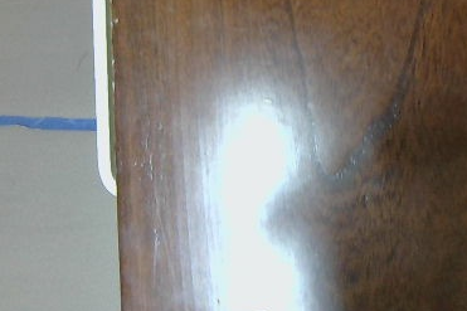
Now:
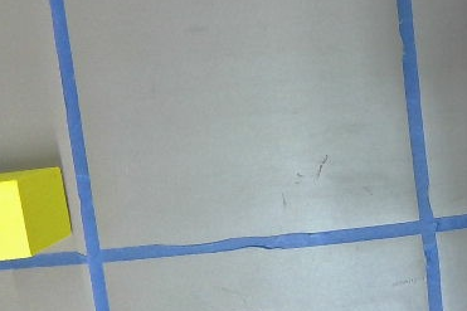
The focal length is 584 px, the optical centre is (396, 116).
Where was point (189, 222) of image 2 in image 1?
out of view
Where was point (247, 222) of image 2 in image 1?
[15, 103]
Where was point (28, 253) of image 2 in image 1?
out of view
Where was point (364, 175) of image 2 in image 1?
hidden
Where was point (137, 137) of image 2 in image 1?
out of view
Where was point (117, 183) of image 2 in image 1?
out of view
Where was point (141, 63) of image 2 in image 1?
out of view
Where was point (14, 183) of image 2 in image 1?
out of view
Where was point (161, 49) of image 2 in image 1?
out of view
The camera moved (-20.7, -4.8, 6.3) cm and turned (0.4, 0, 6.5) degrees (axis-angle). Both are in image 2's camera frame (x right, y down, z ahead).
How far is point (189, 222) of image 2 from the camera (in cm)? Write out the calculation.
In image 1: out of view, so can't triangulate
Estimated depth: about 41.9 cm
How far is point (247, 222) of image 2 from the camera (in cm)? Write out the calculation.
In image 1: (15, 103)
Lens distortion: small
Without the rotation = (15, 103) rotated by (-0.4, 0, -6.5) degrees = (16, 150)
Shift in x = 16 - 247 = -231 px
Pixels from centre = 16 - 396 = -380 px
Depth = (focal length * move right - pixels from centre * move ahead) / shift = (584 * (-20.7) - (-380) * 6.3) / (-231) = (-12088.8 - (-2394)) / (-231) = -9694.8 / (-231) = 42.0 cm
